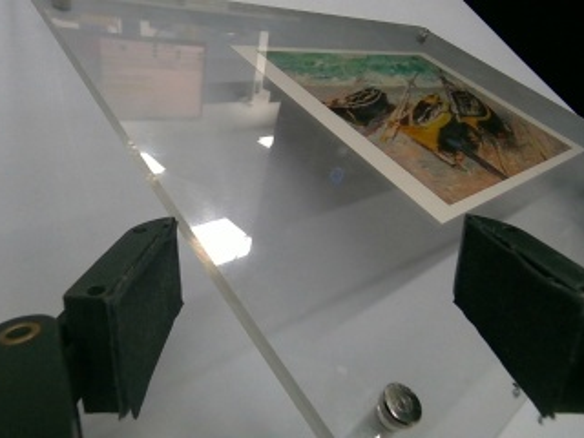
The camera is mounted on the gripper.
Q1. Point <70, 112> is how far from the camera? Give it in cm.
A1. I'd estimate 15.4 cm.

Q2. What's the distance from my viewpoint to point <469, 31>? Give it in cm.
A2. The camera is 46.4 cm from point <469, 31>.

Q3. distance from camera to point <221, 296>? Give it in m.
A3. Roughly 0.133 m from the viewpoint.

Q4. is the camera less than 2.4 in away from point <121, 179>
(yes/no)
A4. no

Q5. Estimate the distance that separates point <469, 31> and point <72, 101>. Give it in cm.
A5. That's roughly 45.8 cm.

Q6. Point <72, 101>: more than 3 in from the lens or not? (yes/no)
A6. yes

